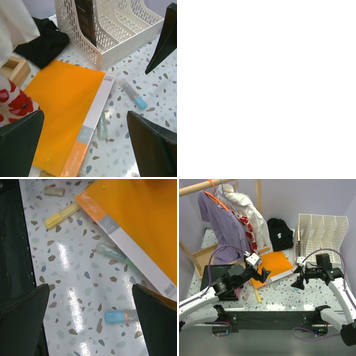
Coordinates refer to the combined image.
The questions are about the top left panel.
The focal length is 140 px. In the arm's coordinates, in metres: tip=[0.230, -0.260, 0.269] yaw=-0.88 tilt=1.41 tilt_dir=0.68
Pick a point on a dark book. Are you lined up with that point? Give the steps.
Dark book: pixel (84, 18)
Going straight down, the gripper lands at: (84, 151)
Offset right in the image ≈ -0.008 m
Offset up in the image ≈ 0.353 m
Image right, in the arm's axes = (cos(yaw), sin(yaw)) = (cos(-0.88), sin(-0.88)) = (0.637, -0.771)
Image up, in the arm's axes = (-sin(yaw), cos(yaw)) = (0.771, 0.637)
Move = offset right × image right + offset up × image up = -0.008 × (0.637, -0.771) + 0.353 × (0.771, 0.637) = (0.267, 0.231) m
Goal = tip + move = (0.230, -0.260) + (0.267, 0.231) = (0.497, -0.029) m
Distance to move = √(0.267² + 0.231²) = 0.353 m
Lined up (within 0.02 m)? 0.353 ≥ 0.02, so no
